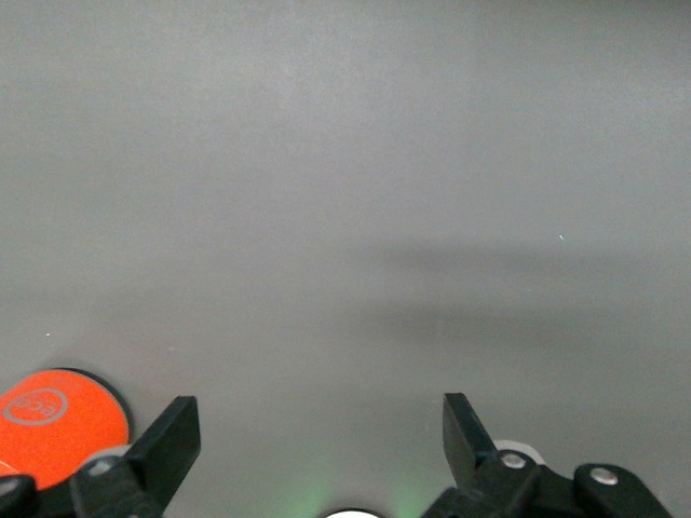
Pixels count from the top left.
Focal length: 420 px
how far away is point <550, 478> from the camera in this shot
(in cm)
10.6 centimeters
how far away is point <35, 282> from the camera in this shot
(in cm)
58.4 centimeters
how far away is point <468, 331> from the camera in this shot
(in cm)
56.7 centimeters
how far away is point <321, 345> from the camera in this shot
(in cm)
58.6 centimeters
how far away is point <558, 117> from the camera in this shot
(in cm)
48.6 centimeters
how far away is point <161, 25> from the camera in this shot
(in cm)
48.2 centimeters
Is point <387, 403> more distant from the camera than 30 centimeters? Yes or no?
Yes
